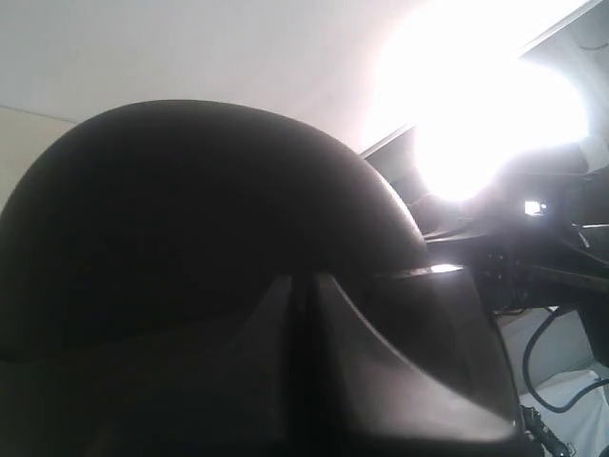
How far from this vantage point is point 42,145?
2.241 ft

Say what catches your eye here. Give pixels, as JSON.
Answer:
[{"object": "harsh bright light", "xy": [476, 106]}]

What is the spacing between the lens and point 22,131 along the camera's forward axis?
0.664 metres
